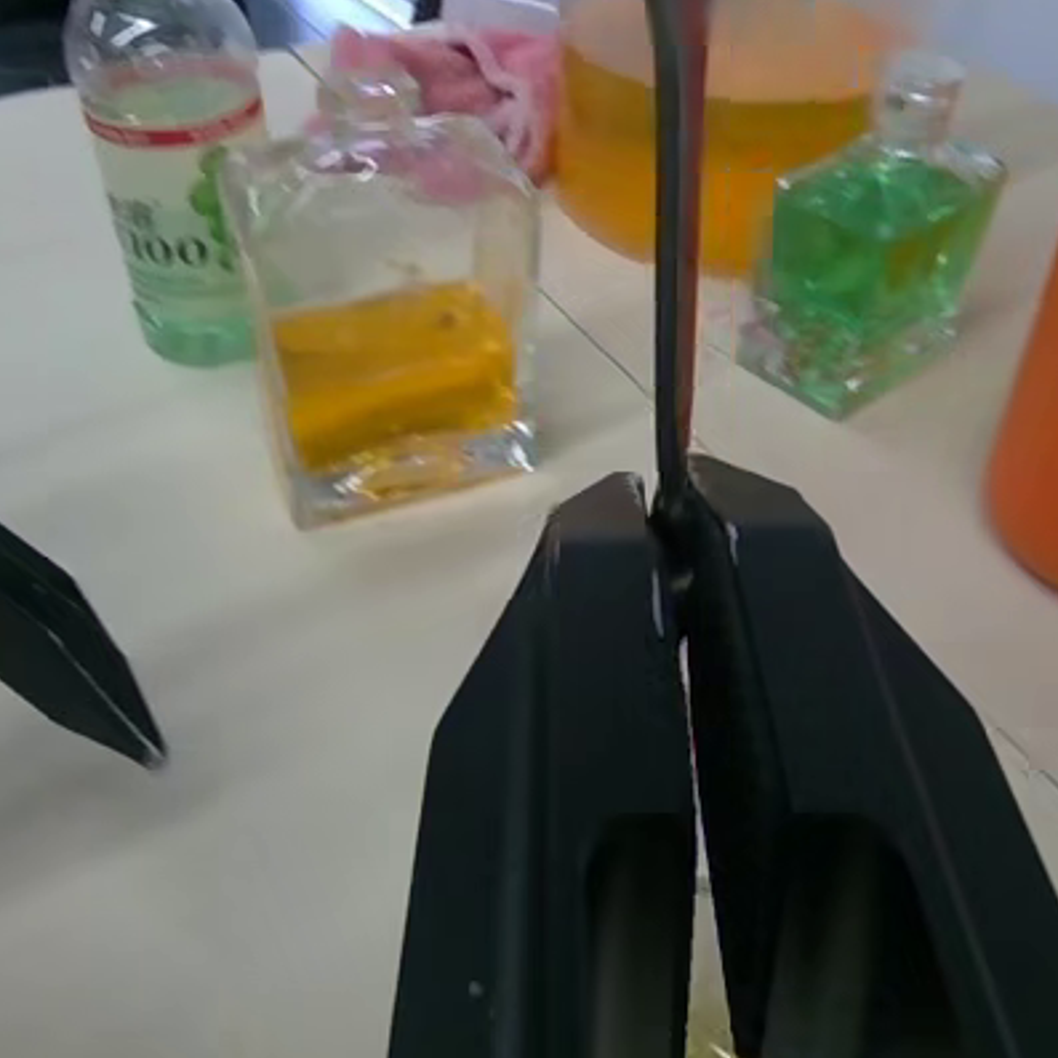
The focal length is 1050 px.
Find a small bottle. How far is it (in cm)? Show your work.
Pixel: (875, 230)
Opposite edges: (816, 408), (935, 57)
Size in the image = sqrt((935 - 816)^2 + (408 - 57)^2) = 371 px
Real size ≈ 14.1 cm
Depth = focal length * real size / size in the image = 1050 * 14.1 / 371 = 39.9 cm
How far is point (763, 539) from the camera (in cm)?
7.5
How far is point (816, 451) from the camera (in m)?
0.410
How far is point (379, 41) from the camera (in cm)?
58.6
